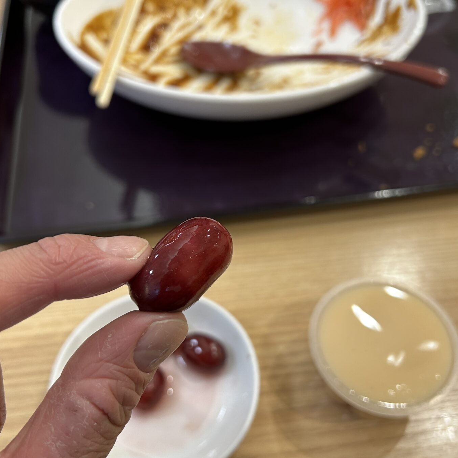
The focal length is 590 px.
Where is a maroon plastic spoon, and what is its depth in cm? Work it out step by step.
Pixel: (250, 59)
Edge pixels: (181, 51), (447, 73)
Span in pixels = √((447 − 181)² + (73 − 51)²) = 267 px
Real span ≈ 16.5 cm
Depth = focal length × real span ÷ span in pixels = 590 × 16.5 ÷ 267 = 36.5 cm
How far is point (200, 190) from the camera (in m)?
0.322
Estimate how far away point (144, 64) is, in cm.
37.7
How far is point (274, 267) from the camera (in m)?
0.301
